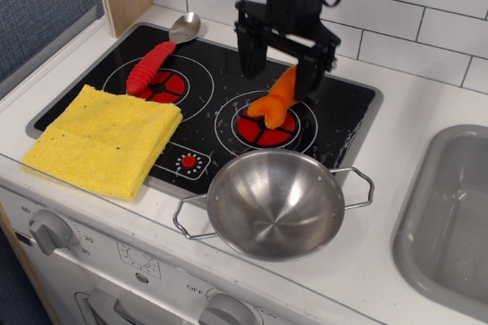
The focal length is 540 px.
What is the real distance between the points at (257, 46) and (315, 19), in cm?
6.2
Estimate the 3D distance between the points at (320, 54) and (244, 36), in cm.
7.1
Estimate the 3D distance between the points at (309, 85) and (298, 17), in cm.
5.8
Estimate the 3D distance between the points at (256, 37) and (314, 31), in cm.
5.8
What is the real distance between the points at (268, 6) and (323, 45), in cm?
5.4
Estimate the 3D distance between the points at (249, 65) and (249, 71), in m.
0.007
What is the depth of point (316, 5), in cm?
45.1
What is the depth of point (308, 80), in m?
0.449
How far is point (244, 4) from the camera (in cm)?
46.5
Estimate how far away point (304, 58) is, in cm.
43.9
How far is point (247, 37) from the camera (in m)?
0.468
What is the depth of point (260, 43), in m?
0.490
